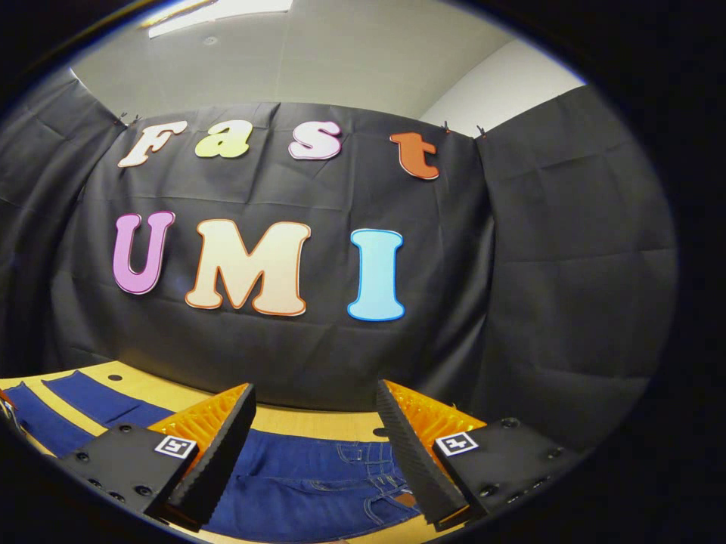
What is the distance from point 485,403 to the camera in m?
0.64

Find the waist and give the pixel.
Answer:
(355, 483)

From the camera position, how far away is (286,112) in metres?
0.66

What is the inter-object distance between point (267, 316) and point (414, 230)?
1.586ft

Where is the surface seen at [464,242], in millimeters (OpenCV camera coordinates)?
(334, -109, 730)

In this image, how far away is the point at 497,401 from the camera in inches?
23.51

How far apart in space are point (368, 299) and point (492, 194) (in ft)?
2.21

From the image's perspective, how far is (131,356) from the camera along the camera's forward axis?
0.45 m

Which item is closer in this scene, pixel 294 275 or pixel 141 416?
pixel 141 416

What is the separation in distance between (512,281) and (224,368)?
91.4 centimetres

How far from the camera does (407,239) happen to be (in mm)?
671

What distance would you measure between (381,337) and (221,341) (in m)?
0.43

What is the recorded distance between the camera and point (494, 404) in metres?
0.60

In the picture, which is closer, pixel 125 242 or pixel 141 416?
pixel 141 416

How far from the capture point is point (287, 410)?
22.17 inches

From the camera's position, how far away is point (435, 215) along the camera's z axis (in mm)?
712

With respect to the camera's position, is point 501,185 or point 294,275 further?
point 501,185

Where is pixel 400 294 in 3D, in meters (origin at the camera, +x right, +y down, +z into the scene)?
(0.102, 0.067, 0.644)
